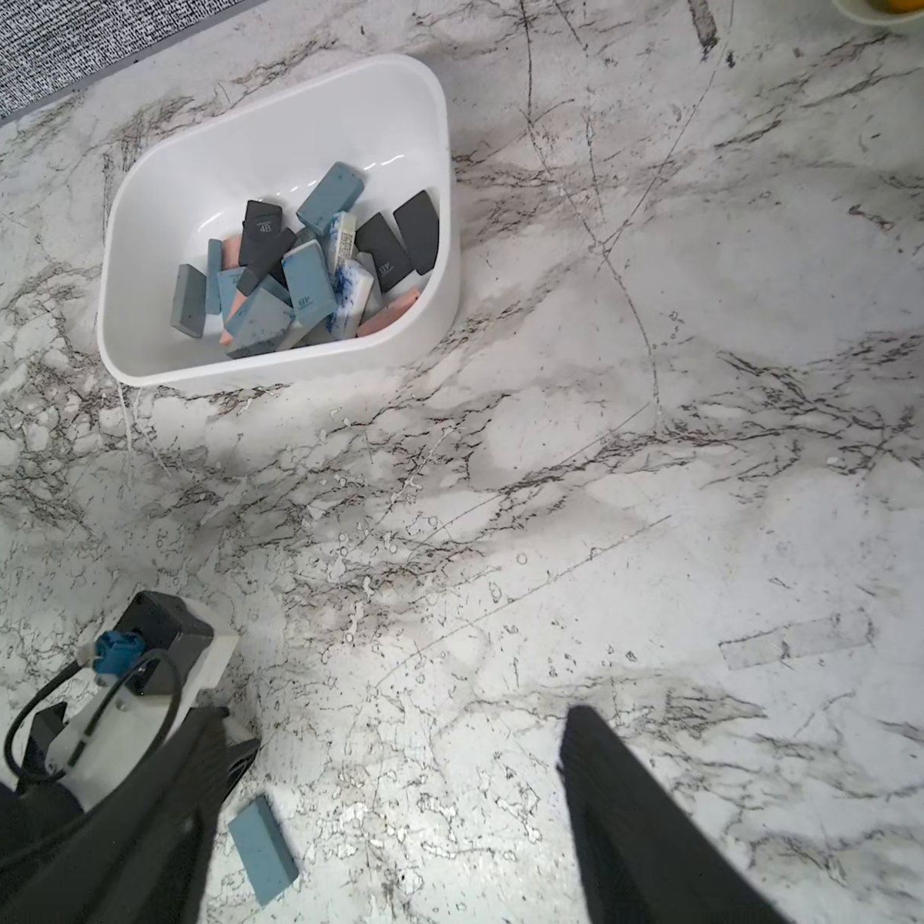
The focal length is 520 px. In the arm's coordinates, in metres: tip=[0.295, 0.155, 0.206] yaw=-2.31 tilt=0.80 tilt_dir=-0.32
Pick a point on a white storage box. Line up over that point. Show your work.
White storage box: pixel (112, 266)
Spot straight below the gripper: (541, 645)
Offset right in the picture ~ -0.268 m
Offset up in the picture ~ 0.226 m
Picture right, in the arm's axes = (cos(yaw), sin(yaw)) = (cos(-2.31), sin(-2.31)) = (-0.674, -0.739)
Picture up, in the arm's axes = (-sin(yaw), cos(yaw)) = (0.739, -0.674)
Move = offset right * picture right + offset up * picture up = -0.268 * (-0.674, -0.739) + 0.226 * (0.739, -0.674) = (0.348, 0.046) m
Goal = tip + move = (0.295, 0.155) + (0.348, 0.046) = (0.643, 0.201) m
Length of the move = sqrt(0.348**2 + 0.046**2) = 0.351 m
Lined up to begin with (within 0.02 m)? 0.351 >= 0.02, so no
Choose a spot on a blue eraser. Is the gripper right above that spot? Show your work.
Blue eraser: pixel (264, 848)
Spot straight below the gripper: (541, 645)
Offset right in the picture ~ -0.161 m
Offset up in the picture ~ -0.110 m
Picture right, in the arm's axes = (cos(yaw), sin(yaw)) = (cos(-2.31), sin(-2.31)) = (-0.674, -0.739)
Picture up, in the arm's axes = (-sin(yaw), cos(yaw)) = (0.739, -0.674)
Move = offset right * picture right + offset up * picture up = -0.161 * (-0.674, -0.739) + (-0.110) * (0.739, -0.674) = (0.027, 0.193) m
Goal = tip + move = (0.295, 0.155) + (0.027, 0.193) = (0.322, 0.348) m
Length of the move = sqrt(0.027**2 + 0.193**2) = 0.195 m
Lined up (within 0.02 m)? 0.195 >= 0.02, so no
